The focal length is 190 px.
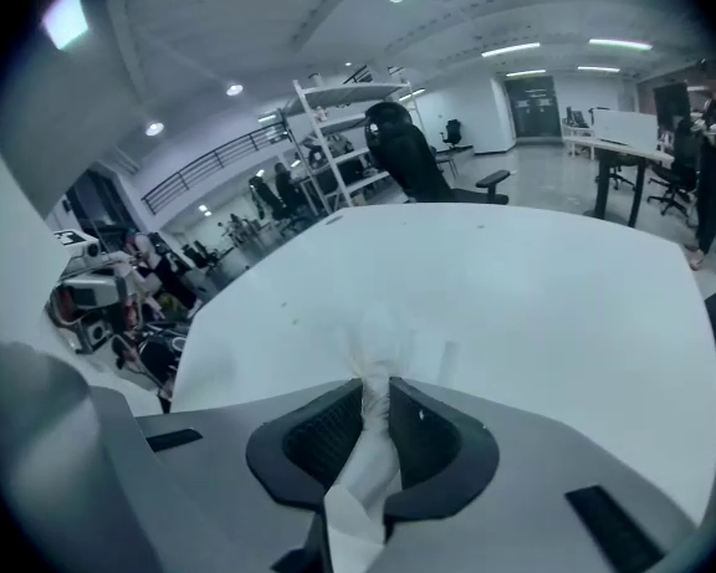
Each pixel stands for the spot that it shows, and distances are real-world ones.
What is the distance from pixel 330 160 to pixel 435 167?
1.587 metres

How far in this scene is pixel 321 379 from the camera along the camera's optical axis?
5.47 inches

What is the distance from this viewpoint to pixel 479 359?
0.117 metres

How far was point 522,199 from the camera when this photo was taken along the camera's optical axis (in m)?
1.653

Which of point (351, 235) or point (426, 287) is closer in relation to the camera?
point (426, 287)

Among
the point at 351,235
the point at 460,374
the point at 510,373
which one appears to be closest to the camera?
the point at 510,373

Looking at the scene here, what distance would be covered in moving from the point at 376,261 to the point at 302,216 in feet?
12.582

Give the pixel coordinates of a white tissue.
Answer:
(374,347)

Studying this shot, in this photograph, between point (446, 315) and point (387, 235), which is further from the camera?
point (387, 235)

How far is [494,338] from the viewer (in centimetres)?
12.1

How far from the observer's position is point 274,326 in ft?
0.815

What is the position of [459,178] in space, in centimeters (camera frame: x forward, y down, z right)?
(310.8, -216.6, 195.9)

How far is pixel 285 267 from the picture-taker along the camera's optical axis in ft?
1.358

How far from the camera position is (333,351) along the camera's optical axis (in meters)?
0.151

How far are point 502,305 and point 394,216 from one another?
0.295m

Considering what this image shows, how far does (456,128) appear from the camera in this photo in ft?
13.938

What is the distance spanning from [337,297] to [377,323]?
0.084 m

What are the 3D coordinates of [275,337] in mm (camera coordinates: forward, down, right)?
(227, 64, -106)
